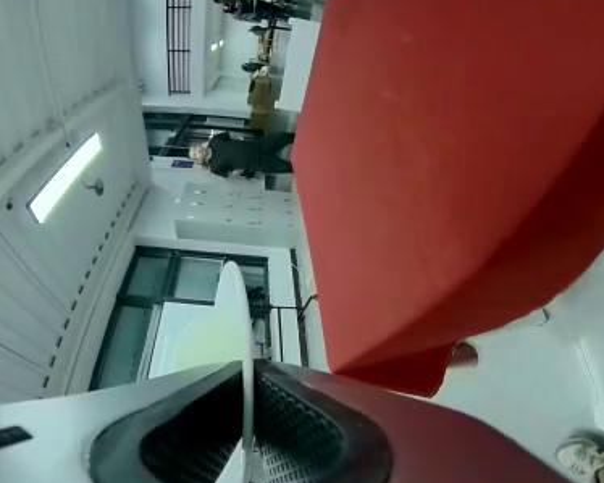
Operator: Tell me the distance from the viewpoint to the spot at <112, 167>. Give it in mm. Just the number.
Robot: 2680
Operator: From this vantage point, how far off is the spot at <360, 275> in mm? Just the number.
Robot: 374
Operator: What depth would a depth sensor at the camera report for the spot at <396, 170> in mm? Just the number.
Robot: 307
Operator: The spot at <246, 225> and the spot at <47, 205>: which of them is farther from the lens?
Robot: spot at <246, 225>
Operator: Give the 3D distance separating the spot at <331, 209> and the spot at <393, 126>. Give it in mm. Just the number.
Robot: 223
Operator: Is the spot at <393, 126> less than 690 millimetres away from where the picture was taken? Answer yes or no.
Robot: Yes
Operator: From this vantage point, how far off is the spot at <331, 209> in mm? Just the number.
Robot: 507
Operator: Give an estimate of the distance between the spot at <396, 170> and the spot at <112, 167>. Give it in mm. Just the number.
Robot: 3769
